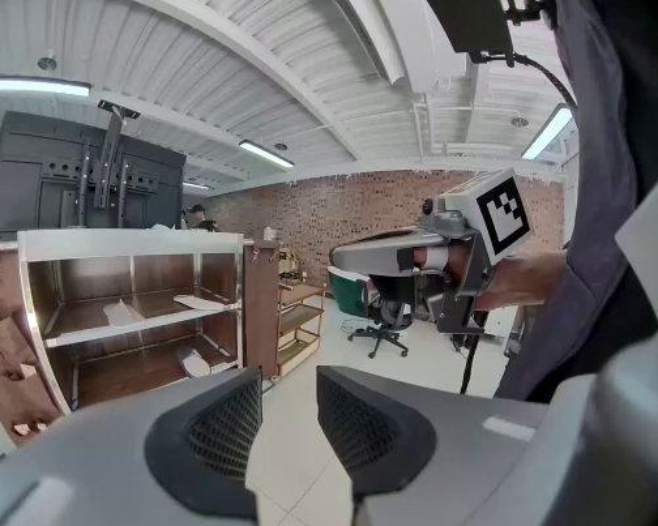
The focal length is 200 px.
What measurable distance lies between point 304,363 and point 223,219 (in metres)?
5.43

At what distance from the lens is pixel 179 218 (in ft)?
3.75

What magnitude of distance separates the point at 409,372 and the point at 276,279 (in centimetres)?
156.7

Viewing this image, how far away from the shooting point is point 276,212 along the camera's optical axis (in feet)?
14.93

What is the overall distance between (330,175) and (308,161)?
69.5cm

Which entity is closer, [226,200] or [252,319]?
[252,319]

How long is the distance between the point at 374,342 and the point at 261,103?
133.65 inches

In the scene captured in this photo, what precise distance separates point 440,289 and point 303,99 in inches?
100.15

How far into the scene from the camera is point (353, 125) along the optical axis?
9.040 ft

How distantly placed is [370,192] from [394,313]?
7.993ft

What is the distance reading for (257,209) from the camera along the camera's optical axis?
4.83 m

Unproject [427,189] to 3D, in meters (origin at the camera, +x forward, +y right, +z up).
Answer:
(3.115, 1.655, 1.205)

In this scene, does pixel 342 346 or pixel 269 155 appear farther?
pixel 269 155

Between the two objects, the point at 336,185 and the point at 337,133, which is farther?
the point at 336,185

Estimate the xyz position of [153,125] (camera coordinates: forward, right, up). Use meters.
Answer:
(2.074, -2.738, 2.343)

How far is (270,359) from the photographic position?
1102 millimetres

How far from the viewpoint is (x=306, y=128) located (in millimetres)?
2855

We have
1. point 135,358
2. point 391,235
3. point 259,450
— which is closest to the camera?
point 391,235

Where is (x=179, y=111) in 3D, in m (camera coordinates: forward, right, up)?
(1.944, -2.038, 2.266)

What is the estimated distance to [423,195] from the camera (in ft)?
10.33

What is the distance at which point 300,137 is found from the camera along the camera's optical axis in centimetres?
317.8

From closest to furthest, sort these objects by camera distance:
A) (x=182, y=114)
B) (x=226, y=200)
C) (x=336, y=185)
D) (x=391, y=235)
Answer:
(x=391, y=235) < (x=182, y=114) < (x=336, y=185) < (x=226, y=200)

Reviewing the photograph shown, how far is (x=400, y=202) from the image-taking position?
3.33 m
